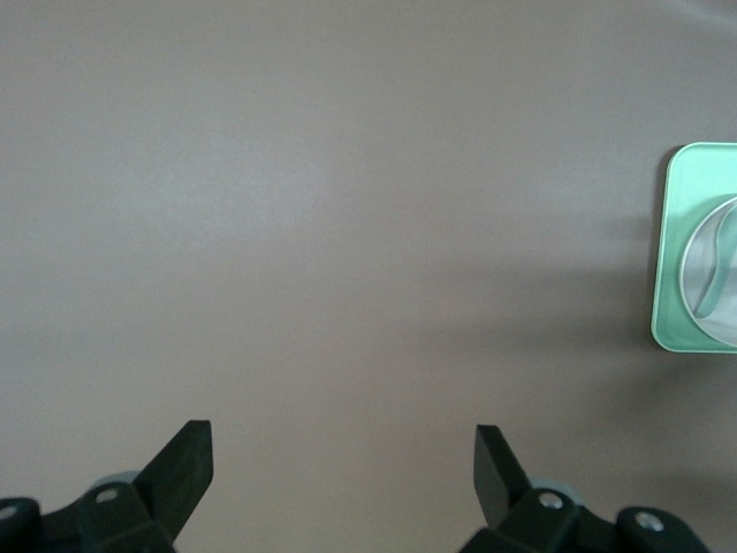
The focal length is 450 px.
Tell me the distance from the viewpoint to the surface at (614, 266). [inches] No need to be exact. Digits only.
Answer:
23
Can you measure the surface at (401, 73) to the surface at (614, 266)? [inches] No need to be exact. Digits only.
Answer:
14
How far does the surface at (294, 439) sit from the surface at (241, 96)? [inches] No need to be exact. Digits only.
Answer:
18
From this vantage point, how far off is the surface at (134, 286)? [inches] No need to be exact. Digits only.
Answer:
23
